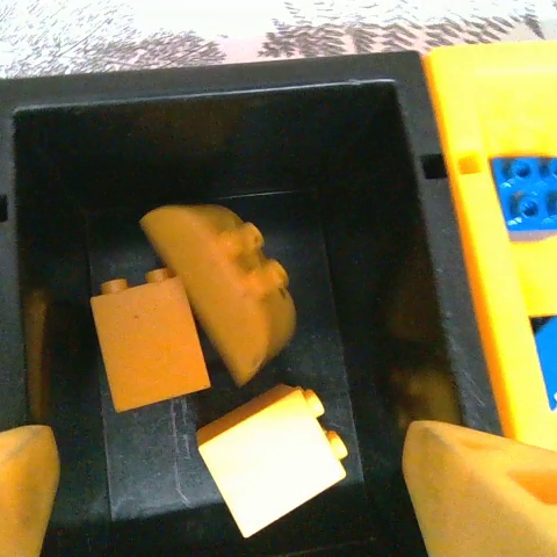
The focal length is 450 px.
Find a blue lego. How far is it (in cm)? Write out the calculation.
Pixel: (539, 205)
Edge pixels: (528, 157), (545, 236)
Span in pixels = √((545 − 528)² + (236 − 157)²) = 81 px
Actual span ≈ 3.3 cm
Depth = focal length × actual span ÷ span in pixels = 450 × 3.3 ÷ 81 = 18.3 cm
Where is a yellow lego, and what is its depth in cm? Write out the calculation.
Pixel: (268, 453)
Edge pixels: (218, 486), (322, 427)
Span in pixels = √((322 − 218)² + (486 − 427)²) = 120 px
Actual span ≈ 3.8 cm
Depth = focal length × actual span ÷ span in pixels = 450 × 3.8 ÷ 120 = 14.2 cm
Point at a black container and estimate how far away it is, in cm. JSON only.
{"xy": [319, 150], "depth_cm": 15.3}
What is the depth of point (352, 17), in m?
0.214
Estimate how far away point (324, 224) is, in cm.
18.5
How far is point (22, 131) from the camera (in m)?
0.117
